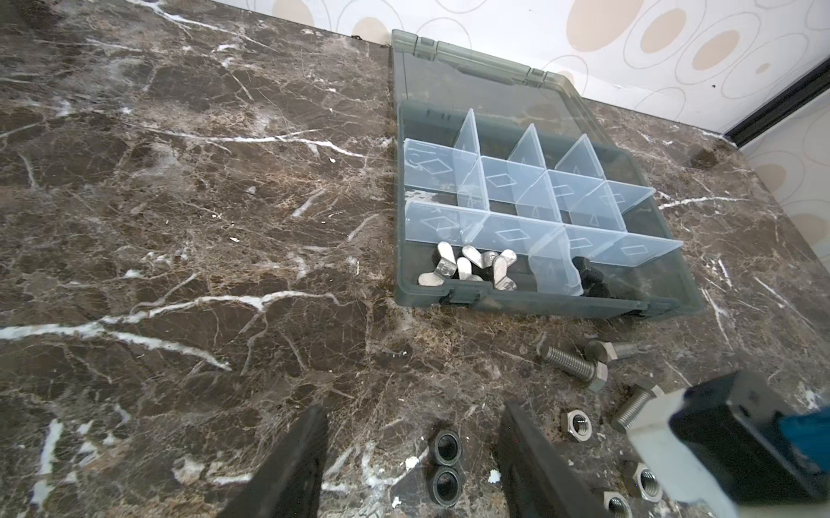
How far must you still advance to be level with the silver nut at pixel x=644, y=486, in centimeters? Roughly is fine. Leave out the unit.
7
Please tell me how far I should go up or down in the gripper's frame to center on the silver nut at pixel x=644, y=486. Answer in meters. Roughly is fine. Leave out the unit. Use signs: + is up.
-0.17
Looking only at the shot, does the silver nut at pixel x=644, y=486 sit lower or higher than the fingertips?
Lower.
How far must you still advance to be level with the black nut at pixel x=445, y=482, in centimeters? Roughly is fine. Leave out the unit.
5
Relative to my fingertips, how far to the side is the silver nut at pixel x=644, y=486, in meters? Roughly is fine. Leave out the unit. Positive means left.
-0.19
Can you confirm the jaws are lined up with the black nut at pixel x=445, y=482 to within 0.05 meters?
No.
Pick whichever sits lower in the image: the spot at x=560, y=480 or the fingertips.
The spot at x=560, y=480.
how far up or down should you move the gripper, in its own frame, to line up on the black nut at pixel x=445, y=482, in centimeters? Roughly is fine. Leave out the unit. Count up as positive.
-13
